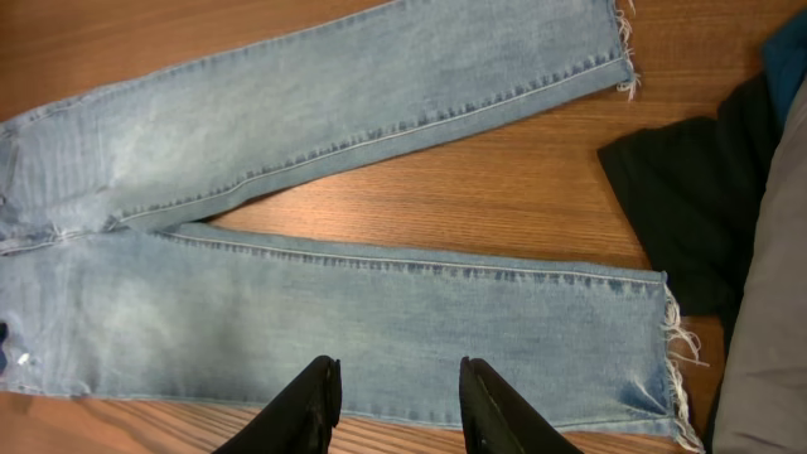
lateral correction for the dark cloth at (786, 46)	Right.
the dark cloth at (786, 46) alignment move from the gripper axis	Right by 281 mm, up by 67 mm.
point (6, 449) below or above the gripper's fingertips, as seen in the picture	Below.
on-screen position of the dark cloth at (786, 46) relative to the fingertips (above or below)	Above.
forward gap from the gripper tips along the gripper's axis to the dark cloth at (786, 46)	256 mm.
